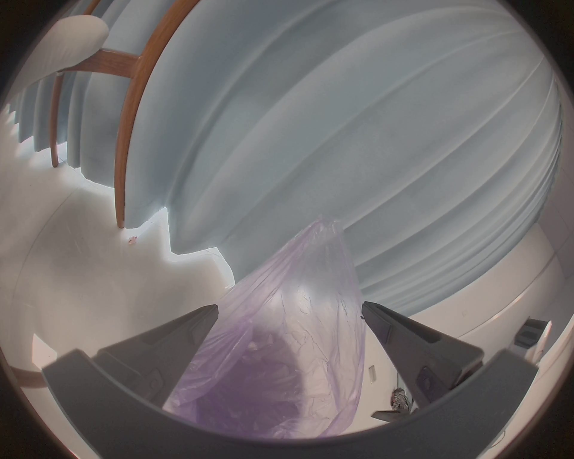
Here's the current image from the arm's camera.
Question: is point (273, 200) closer than 20 cm to the camera
Answer: no

Question: is point (270, 164) closer than 40 cm to the camera
Answer: yes

Question: is point (197, 172) closer than 50 cm to the camera
Answer: yes

Question: is point (232, 161) closer than 14 cm to the camera
Answer: no

Question: is point (187, 158) closer than 10 cm to the camera
Answer: no

Question: is point (163, 270) closer than 16 cm to the camera
Answer: no

Question: Compute the depth of point (336, 165) in camera coordinates. Round it.
Answer: about 26 cm

Question: how far away is point (163, 270) from point (336, 165)
Round it.
Answer: about 48 cm

